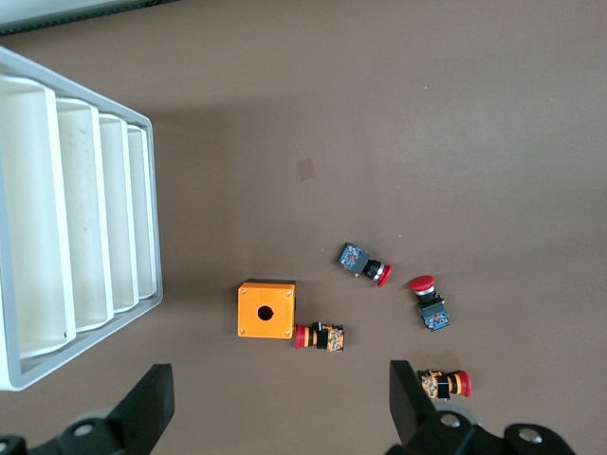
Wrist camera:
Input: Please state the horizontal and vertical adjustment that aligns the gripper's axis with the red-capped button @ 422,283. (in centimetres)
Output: Aligning the claw with the red-capped button @ 422,283 in the tool frame takes 18.1 cm right and 4.8 cm down.
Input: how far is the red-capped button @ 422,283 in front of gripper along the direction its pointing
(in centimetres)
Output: Along the tool axis, the red-capped button @ 422,283 sits beyond the tool tip by 37.5 cm.
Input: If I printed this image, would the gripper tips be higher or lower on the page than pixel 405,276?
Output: The gripper tips are lower in the image.
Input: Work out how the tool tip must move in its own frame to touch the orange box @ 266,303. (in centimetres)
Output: The fingertips will meet the orange box @ 266,303 after a gripper-frame move of 4.6 cm left, 7.0 cm down and 34.8 cm forward.
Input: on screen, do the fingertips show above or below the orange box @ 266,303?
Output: In the image, the fingertips are below the orange box @ 266,303.
